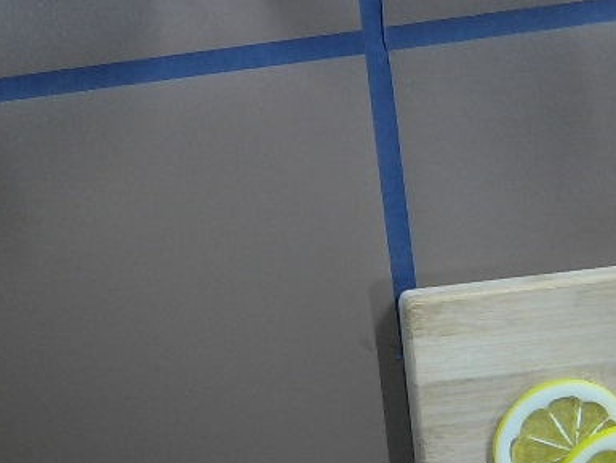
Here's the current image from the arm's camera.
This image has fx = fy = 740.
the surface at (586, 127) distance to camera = 32 centimeters
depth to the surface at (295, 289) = 32 centimeters
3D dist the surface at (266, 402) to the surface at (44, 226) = 12 centimeters
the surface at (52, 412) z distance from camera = 32 centimeters
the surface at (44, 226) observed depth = 32 centimeters
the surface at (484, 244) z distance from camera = 32 centimeters
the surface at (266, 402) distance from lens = 33 centimeters
